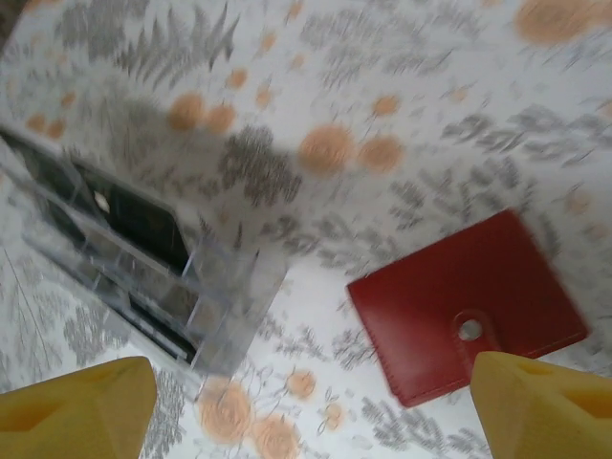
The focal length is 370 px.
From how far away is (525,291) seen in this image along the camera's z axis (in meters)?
0.192

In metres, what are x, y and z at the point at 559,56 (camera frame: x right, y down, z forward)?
(0.159, -0.109, 0.233)

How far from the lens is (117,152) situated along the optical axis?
358 millimetres

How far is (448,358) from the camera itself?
198 millimetres

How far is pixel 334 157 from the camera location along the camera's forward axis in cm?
27.2

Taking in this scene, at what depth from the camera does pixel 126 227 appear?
0.696 ft

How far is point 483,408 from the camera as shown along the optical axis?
0.089m

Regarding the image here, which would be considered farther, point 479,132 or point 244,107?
point 244,107

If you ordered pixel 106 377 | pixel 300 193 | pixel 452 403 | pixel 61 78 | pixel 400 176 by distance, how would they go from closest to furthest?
pixel 106 377, pixel 452 403, pixel 400 176, pixel 300 193, pixel 61 78

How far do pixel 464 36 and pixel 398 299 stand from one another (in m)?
0.191

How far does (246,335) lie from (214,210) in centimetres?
10.1

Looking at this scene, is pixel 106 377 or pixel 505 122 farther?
pixel 505 122

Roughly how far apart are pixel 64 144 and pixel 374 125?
0.330 metres

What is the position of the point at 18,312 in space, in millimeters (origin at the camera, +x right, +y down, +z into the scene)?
(-274, 78, 348)

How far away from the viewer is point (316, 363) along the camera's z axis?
0.236 meters

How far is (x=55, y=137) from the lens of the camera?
0.401 m

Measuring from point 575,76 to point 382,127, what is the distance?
12.0 cm
